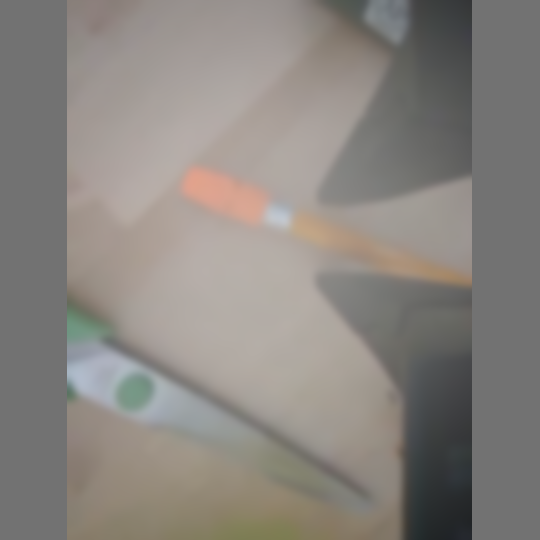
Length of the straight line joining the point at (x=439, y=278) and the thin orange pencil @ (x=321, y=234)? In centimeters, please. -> Roughly 3.9 centimeters
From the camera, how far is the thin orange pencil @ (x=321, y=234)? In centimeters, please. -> Roughly 10.9 centimeters
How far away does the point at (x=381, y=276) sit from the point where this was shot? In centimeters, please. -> Roughly 9.2 centimeters
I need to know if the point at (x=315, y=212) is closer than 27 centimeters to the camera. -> Yes
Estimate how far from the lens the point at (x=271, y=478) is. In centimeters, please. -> Roughly 11.3 centimeters
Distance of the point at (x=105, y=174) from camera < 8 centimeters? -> No
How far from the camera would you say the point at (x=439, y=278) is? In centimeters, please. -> Roughly 11.1 centimeters
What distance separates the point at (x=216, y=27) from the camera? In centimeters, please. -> Roughly 11.3 centimeters
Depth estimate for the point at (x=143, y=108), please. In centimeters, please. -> Roughly 11.3 centimeters
